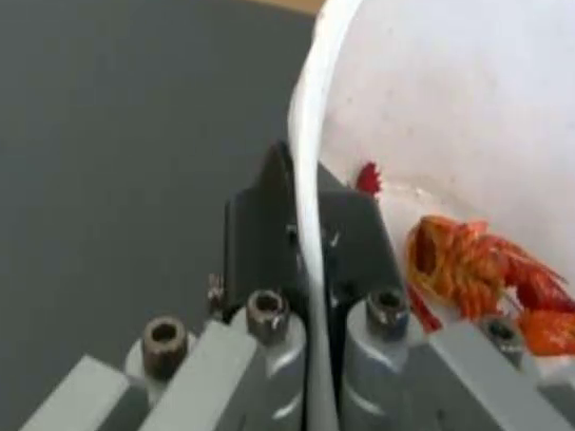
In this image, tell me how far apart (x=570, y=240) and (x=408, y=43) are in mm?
93

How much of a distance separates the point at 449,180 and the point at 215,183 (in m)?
0.151

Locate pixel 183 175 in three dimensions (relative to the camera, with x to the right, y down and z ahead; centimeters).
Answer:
(-6.6, -1.9, 31.8)

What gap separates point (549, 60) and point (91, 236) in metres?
0.228

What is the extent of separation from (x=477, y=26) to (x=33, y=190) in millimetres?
230

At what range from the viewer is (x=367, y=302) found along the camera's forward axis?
0.099 m

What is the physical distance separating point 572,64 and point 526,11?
25mm

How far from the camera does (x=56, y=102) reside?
1.002 feet

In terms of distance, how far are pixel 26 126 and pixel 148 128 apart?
0.240 feet

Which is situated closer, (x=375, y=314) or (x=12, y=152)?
(x=375, y=314)

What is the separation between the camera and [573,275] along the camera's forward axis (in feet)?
0.726

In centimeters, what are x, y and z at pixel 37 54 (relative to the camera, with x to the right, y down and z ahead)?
(-16.3, -7.9, 31.8)

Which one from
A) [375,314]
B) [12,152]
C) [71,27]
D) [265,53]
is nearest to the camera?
[375,314]

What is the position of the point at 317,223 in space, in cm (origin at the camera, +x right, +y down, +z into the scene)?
(0.6, 0.1, 11.6)

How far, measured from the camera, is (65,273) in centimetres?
26.0

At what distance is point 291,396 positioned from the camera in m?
0.098

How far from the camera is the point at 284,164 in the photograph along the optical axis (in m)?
0.134

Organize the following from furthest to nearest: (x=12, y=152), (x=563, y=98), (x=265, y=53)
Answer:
(x=265, y=53) → (x=12, y=152) → (x=563, y=98)

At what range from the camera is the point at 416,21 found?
195 millimetres

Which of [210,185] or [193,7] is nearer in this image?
[210,185]

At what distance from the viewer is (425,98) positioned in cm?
21.3

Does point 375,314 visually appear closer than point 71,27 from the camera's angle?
Yes

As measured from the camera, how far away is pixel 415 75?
207 millimetres
